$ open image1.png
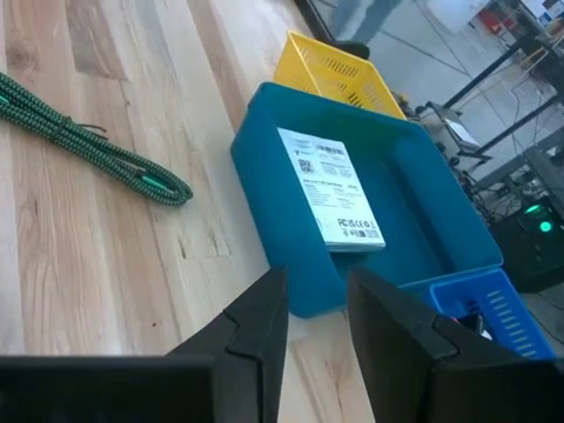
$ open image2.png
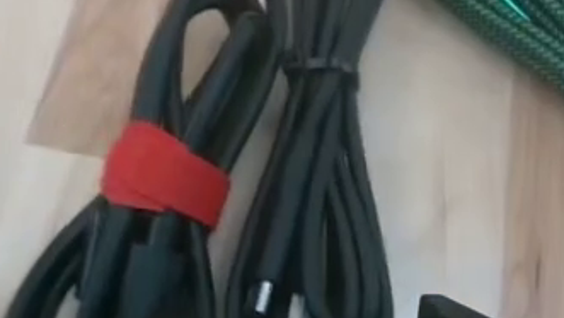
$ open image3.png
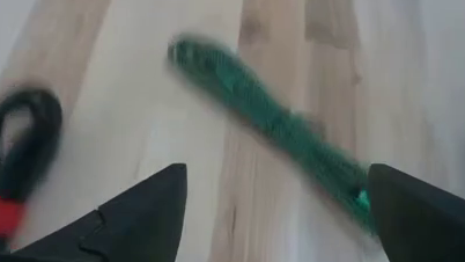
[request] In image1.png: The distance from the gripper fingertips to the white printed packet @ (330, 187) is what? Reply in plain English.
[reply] That's about 9.2 inches.
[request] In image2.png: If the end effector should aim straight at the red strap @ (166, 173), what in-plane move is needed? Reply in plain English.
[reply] It needs 1.2 inches left and 0.9 inches up.
